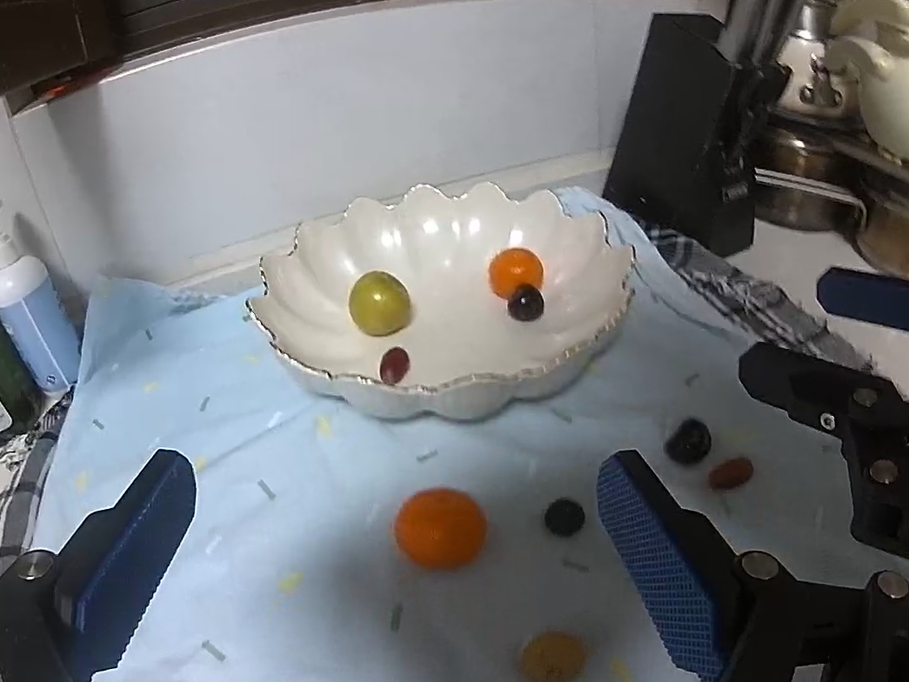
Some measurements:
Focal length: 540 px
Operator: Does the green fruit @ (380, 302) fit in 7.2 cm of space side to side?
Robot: Yes.
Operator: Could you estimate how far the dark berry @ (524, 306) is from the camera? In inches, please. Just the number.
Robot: 15.8
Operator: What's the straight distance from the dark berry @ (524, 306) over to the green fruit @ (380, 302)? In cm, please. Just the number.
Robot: 11.0
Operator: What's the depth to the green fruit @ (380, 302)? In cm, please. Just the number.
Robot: 39.9
